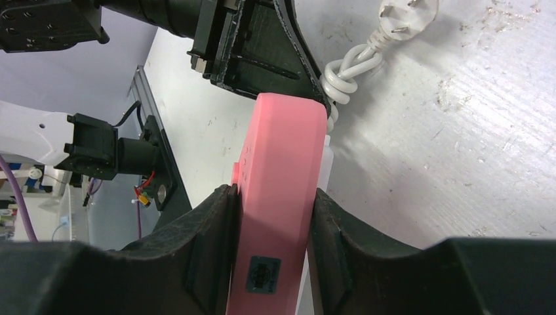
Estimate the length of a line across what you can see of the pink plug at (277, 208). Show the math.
True size ≈ 2.9 cm
Edge pixels: (241, 202), (311, 214)
Size in the image = sqrt((311 - 241)^2 + (214 - 202)^2) = 71 px
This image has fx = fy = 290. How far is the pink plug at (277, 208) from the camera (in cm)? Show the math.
Distance from the camera = focal length * true size / size in the image = 290 * 2.9 / 71 = 11.8 cm
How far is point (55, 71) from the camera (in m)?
0.610
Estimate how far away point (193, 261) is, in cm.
7.7
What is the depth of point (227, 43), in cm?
18.9
